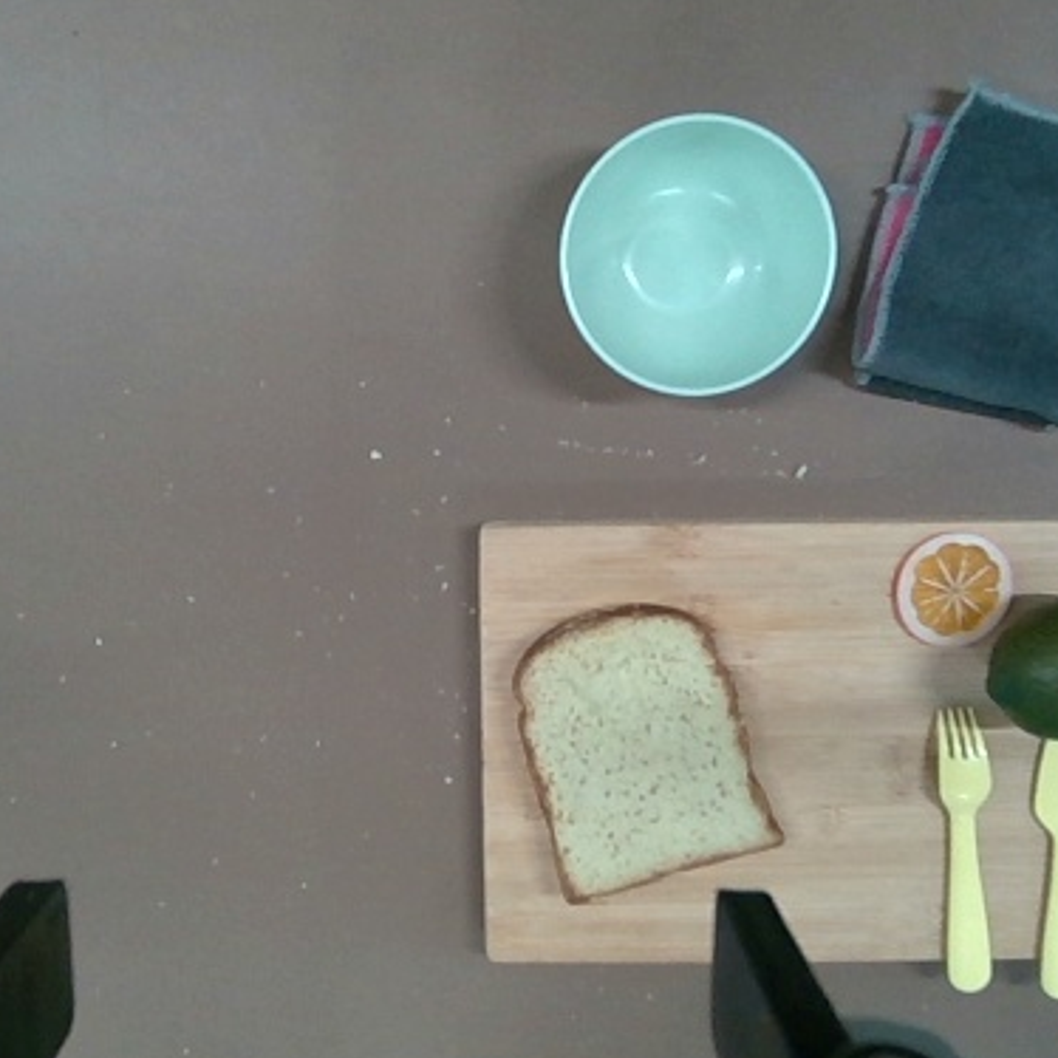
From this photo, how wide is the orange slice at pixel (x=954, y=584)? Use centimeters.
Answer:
It measures about 5.7 cm.
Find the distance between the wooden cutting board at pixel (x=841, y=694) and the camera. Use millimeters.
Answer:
Maybe 551 mm.
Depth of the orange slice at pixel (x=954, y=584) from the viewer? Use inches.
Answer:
About 21.0 in from the camera.
